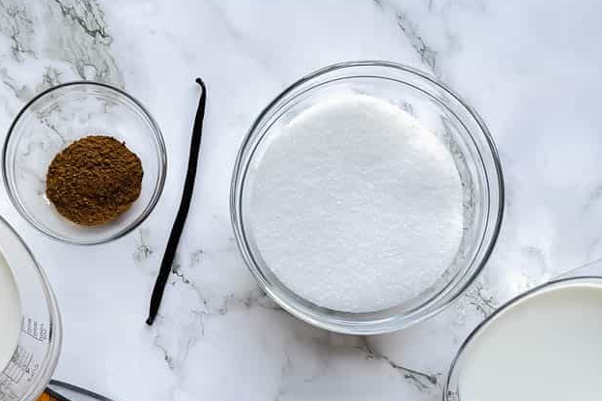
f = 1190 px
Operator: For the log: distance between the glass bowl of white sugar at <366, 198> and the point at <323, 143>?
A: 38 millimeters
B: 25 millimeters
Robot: A
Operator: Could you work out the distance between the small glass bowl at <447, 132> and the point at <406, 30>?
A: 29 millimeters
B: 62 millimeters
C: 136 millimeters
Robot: B
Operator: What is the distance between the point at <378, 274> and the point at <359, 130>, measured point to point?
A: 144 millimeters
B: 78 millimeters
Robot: B
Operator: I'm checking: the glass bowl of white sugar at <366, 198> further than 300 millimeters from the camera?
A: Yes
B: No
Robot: A
